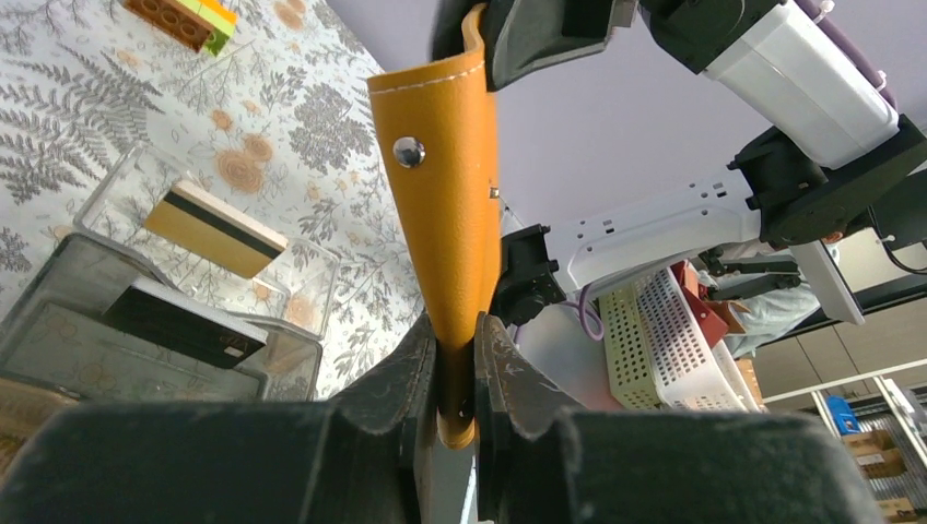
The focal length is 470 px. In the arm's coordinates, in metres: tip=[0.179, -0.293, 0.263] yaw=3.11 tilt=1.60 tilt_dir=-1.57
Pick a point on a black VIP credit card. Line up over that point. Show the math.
Black VIP credit card: at (152, 311)
Where the gripper would land: (153, 490)
Offset right in the picture ≈ -0.053 m
Offset up in the picture ≈ 0.082 m
Picture right, in the arm's axes = (cos(yaw), sin(yaw)) = (cos(3.11), sin(3.11)) = (-1.000, 0.032)
Picture up, in the arm's axes = (-sin(yaw), cos(yaw)) = (-0.032, -1.000)
Move = offset right × picture right + offset up × picture up = -0.053 × (-1.000, 0.032) + 0.082 × (-0.032, -1.000) = (0.050, -0.084) m
Target = tip + move = (0.179, -0.293) + (0.050, -0.084) = (0.229, -0.377) m
Length of the move = √(0.050² + (-0.084)²) = 0.098 m
Lined up to begin with (within 0.02 m)? 0.098 ≥ 0.02, so no
